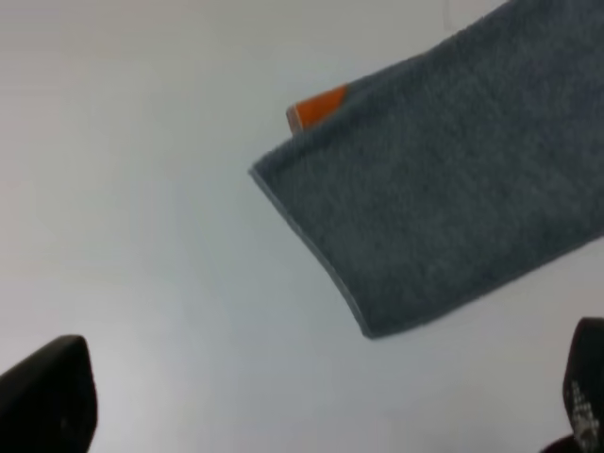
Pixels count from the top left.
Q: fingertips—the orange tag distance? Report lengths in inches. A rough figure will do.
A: 11 in
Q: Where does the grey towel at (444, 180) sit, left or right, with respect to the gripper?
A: Right
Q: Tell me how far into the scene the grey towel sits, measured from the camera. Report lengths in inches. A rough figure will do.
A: 14 in
